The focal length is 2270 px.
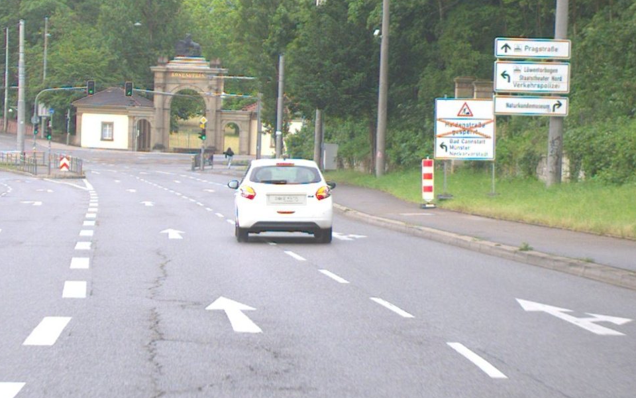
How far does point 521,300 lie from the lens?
2312 cm

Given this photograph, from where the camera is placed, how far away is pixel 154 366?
1577cm

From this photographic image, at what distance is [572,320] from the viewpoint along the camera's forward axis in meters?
20.2

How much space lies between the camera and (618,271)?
28449mm

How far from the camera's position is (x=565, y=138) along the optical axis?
233 ft

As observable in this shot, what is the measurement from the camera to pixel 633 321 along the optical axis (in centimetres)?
2018

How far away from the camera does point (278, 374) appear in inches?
604

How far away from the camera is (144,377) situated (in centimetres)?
1516

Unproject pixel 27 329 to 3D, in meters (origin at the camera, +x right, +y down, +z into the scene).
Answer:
(-2.38, 1.06, 18.53)

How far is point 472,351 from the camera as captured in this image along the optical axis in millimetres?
17248

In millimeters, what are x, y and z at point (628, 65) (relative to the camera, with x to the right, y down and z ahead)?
(8974, -3828, 65906)
